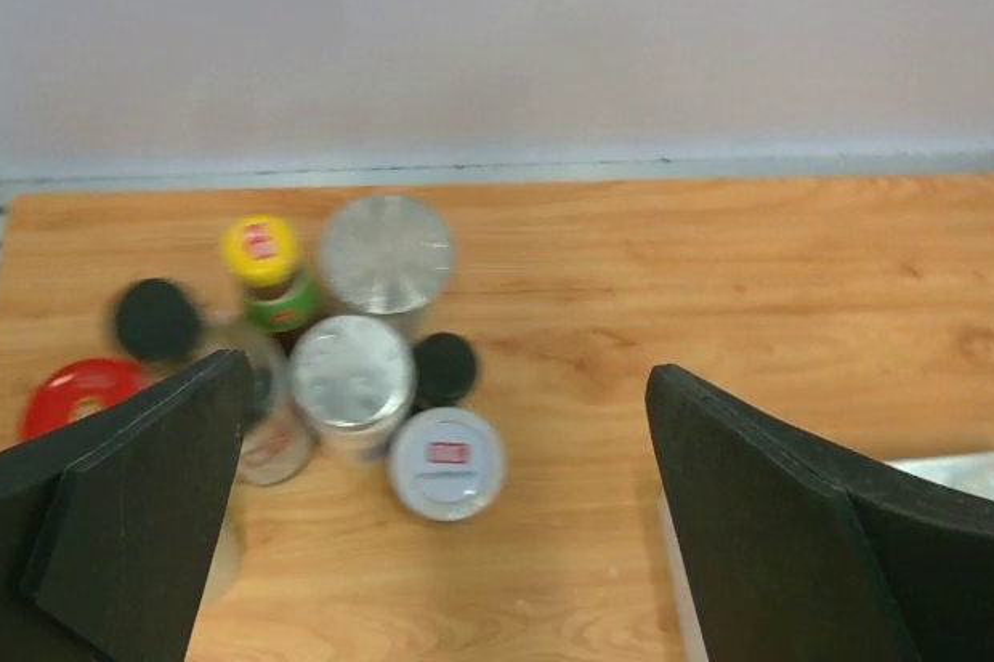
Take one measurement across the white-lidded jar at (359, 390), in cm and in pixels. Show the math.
Physical size ~ 5.8 cm
Opposite edges: (294, 390), (414, 390)
Apparent size = 414 - 294 = 120 px
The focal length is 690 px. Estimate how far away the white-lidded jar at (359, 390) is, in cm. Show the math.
Distance = focal length * physical size / apparent size = 690 * 5.8 / 120 = 33.4 cm
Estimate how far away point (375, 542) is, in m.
0.448
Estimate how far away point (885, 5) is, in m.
0.430
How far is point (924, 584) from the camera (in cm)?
6.1
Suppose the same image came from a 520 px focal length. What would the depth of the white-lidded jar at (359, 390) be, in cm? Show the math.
Distance = focal length * physical size / apparent size = 520 * 5.8 / 120 = 25.1 cm
